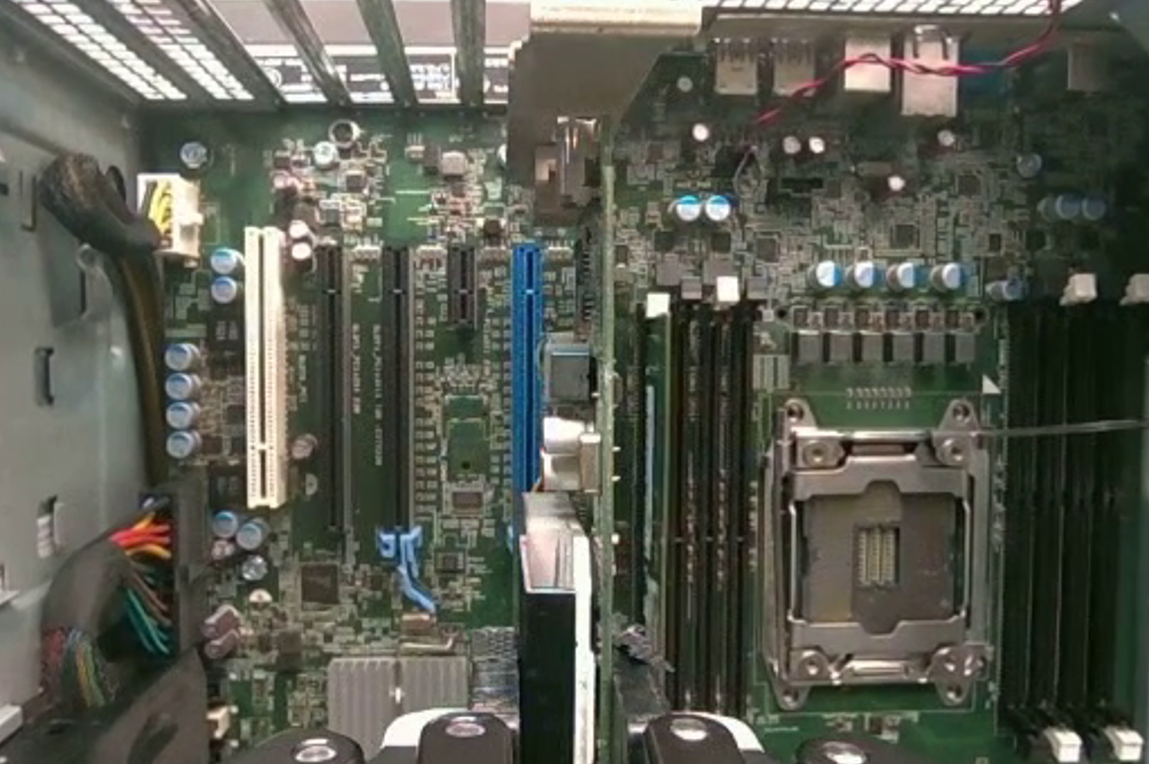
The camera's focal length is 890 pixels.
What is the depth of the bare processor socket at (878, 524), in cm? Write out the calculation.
Physical span: about 8.3 cm
Edges: (878, 430), (878, 681)
Span in the image = 681 - 430 = 251 px
Depth = focal length * physical span / span in the image = 890 * 8.3 / 251 = 29.4 cm
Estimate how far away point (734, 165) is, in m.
0.283
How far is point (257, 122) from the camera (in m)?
0.279
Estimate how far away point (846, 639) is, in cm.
28.9
